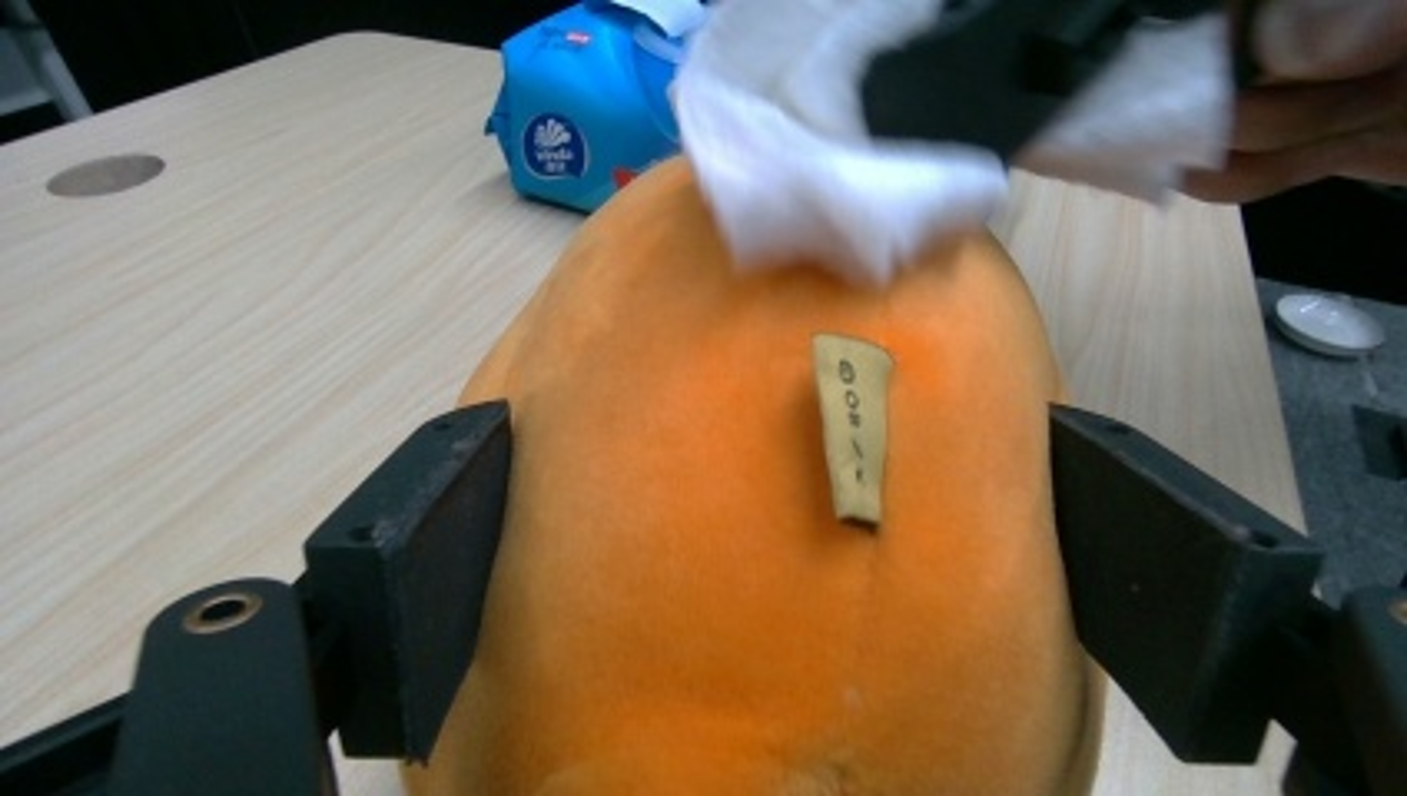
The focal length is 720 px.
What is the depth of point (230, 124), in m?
0.40
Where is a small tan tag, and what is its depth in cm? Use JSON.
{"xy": [854, 429], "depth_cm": 7.3}
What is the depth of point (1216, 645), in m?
0.07
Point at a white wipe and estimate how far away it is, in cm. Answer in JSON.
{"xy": [831, 150], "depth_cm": 8.1}
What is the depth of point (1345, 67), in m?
0.10
